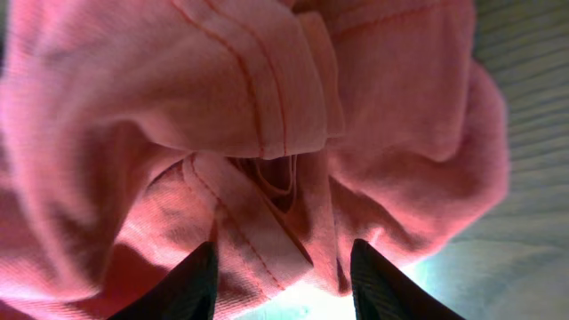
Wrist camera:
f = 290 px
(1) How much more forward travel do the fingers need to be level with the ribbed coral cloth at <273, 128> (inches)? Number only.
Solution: 0.4
